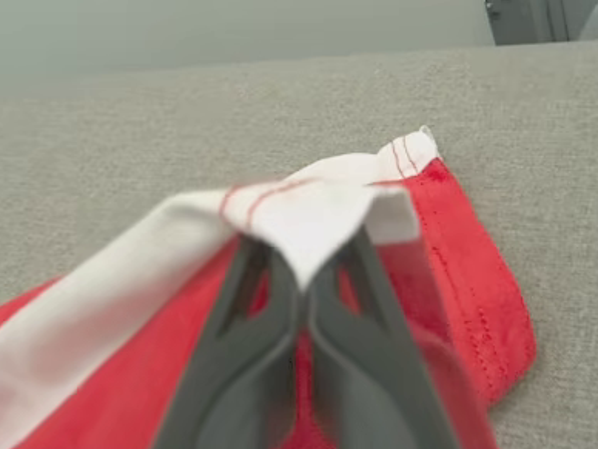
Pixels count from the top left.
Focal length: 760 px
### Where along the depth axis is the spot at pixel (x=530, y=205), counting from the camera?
25.5cm

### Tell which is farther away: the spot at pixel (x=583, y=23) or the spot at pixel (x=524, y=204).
the spot at pixel (x=583, y=23)

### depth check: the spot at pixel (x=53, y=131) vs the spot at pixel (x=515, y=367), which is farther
the spot at pixel (x=53, y=131)

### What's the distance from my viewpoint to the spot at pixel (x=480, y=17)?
59.3cm

